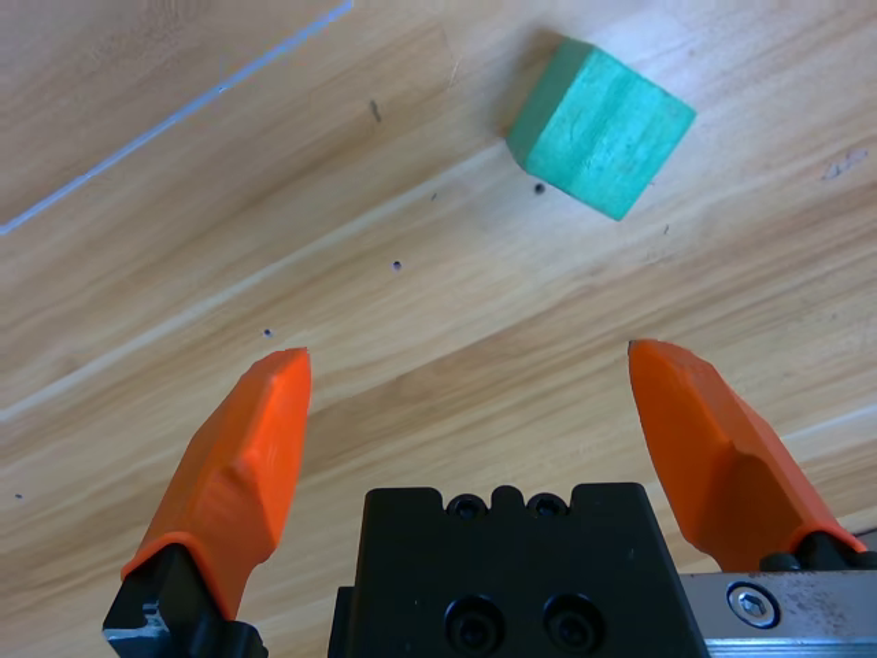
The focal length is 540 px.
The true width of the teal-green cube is 0.053 m.
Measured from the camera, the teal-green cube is 0.165 m away.
